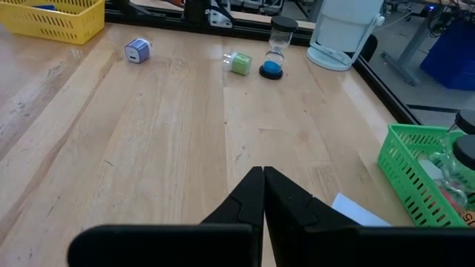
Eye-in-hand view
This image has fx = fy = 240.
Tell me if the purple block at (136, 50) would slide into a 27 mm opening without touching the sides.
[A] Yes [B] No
[B] No
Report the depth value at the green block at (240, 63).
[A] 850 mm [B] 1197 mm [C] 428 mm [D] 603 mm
[C] 428 mm
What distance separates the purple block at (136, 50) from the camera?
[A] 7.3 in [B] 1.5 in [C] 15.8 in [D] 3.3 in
[C] 15.8 in
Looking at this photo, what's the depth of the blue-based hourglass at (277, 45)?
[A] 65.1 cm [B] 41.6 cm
[B] 41.6 cm
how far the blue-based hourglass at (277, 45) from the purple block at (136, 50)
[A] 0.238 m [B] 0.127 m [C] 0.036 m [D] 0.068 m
[A] 0.238 m
